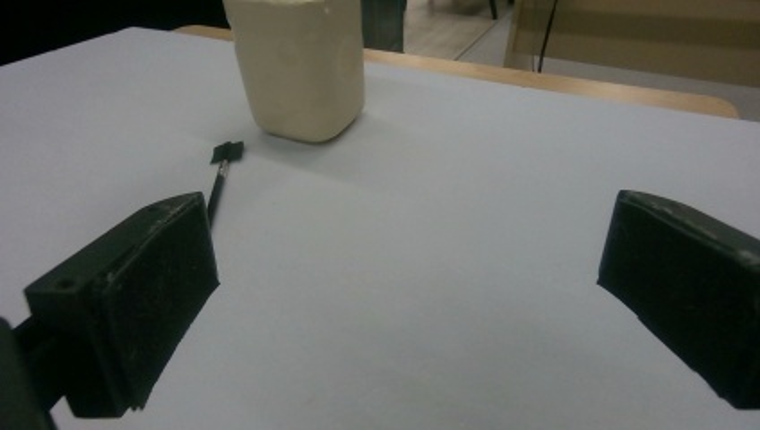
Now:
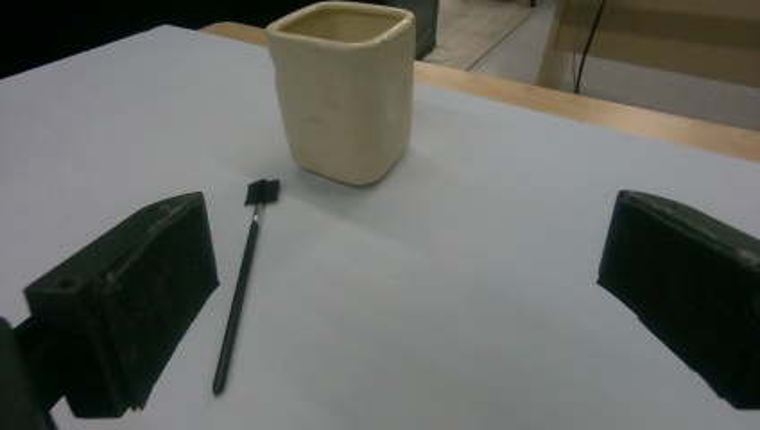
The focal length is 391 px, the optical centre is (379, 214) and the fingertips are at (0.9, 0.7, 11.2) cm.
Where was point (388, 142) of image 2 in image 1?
[341, 99]
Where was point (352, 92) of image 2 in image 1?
[303, 46]
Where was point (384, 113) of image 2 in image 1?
[335, 70]
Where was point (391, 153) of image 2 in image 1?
[346, 112]
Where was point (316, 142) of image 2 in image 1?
[275, 101]
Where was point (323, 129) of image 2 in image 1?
[280, 87]
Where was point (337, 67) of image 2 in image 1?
[288, 24]
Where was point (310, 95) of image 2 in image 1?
[266, 54]
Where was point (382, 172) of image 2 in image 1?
[338, 130]
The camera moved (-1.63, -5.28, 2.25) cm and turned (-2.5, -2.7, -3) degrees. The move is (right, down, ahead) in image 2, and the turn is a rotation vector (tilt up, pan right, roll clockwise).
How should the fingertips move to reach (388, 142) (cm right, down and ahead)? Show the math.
Match in image 1: (341, 99)
Lens distortion: small
Corrected for the turn = (341, 99) rotated by (2.5, 2.7, 3) degrees = (366, 79)
Disparity in y = 79 - 142 = -63 px
Pixels from centre = 79 - 214 = -135 px
Depth = (focal length · move down - pixels from centre · move ahead) / disparity = (391 · (-5.28) - (-135) · 2.25) / (-63) = (-2064.48 - (-303.75)) / (-63) = -1760.73 / (-63) = 27.9 cm
Right of the camera = (x - centre x) · depth / focal length = (388 - 379) · 27.9 / 391 = 0.6 cm
Down from the camera = (y - centre y) · depth / focal length = (142 - 214) · 27.9 / 391 = -5.1 cm
From the fingertips = (right, down, depth) - fingertips = (0.6, -5.1, 27.9) - (0.9, 0.7, 11.2) = (-0.3, -5.8, 16.7) cm
Would the fingertips close on that exact spot? no
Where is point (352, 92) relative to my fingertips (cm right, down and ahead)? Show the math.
Match in image 1: (303, 46)
Lens distortion: small
Corrected for the turn = (303, 46) rotated by (2.5, 2.7, 3) degrees = (330, 23)
Disparity in y = 23 - 92 = -69 px
Pixels from centre = 23 - 214 = -191 px
Depth = (focal length · move down - pixels from centre · move ahead) / disparity = (391 · (-5.28) - (-191) · 2.25) / (-69) = (-2064.48 - (-429.75)) / (-69) = -1634.73 / (-69) = 23.7 cm
Right of the camera = (x - centre x) · depth / focal length = (352 - 379) · 23.7 / 391 = -1.6 cm
Down from the camera = (y - centre y) · depth / focal length = (92 - 214) · 23.7 / 391 = -7.4 cm
From the fingertips = (right, down, depth) - fingertips = (-1.6, -7.4, 23.7) - (0.9, 0.7, 11.2) = (-2.5, -8.1, 12.5) cm
Would the fingertips close on that exact spot? no
